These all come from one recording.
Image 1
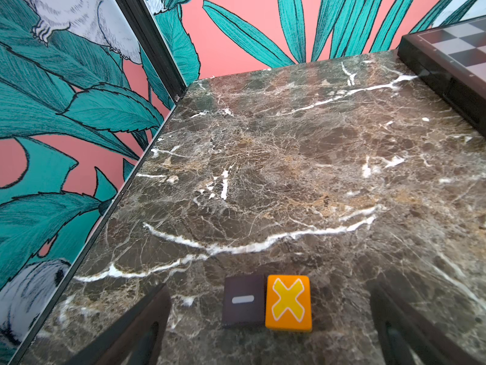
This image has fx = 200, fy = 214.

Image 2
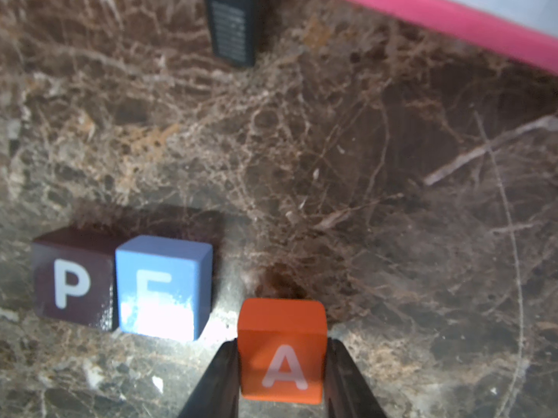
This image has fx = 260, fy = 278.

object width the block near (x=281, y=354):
3 cm
